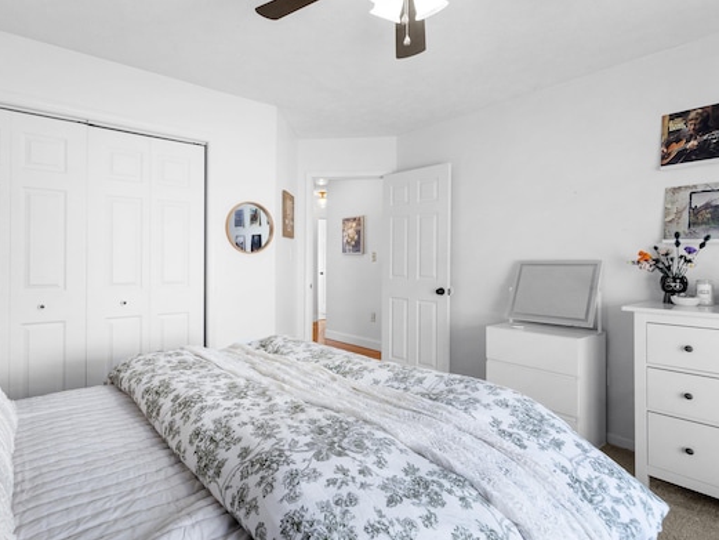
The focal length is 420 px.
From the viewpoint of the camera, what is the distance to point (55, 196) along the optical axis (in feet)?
7.98

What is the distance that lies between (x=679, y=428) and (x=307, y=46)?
283 cm

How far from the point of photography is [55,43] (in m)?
2.37

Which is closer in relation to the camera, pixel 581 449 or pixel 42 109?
pixel 581 449

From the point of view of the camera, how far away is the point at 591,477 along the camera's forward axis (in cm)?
108

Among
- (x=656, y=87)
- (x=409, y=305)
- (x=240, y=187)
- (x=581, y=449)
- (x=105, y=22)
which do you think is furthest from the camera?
(x=409, y=305)

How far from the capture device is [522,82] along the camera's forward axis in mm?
3022

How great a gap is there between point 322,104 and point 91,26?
1.62 meters

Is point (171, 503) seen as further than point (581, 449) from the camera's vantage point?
No

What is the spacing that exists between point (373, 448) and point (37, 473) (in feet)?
2.82

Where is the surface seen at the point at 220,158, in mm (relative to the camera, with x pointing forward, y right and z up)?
(3139, -1068, 851)

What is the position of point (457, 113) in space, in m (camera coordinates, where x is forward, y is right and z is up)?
(3.62, 0.82, 1.32)

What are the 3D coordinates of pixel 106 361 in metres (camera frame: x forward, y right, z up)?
(2.63, -1.65, -0.59)

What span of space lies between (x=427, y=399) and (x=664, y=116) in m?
2.47

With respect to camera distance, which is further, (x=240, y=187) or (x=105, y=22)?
(x=240, y=187)

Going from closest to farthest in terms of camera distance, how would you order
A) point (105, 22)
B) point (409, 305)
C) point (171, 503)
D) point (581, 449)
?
point (171, 503), point (581, 449), point (105, 22), point (409, 305)

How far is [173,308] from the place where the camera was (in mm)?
2924

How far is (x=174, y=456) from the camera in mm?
1146

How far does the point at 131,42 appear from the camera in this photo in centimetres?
238

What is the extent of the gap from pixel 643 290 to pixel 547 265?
1.96 feet

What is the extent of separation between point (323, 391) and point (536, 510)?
0.73m

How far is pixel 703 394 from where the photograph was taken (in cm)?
209

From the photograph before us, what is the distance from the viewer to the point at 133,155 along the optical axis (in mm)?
2743
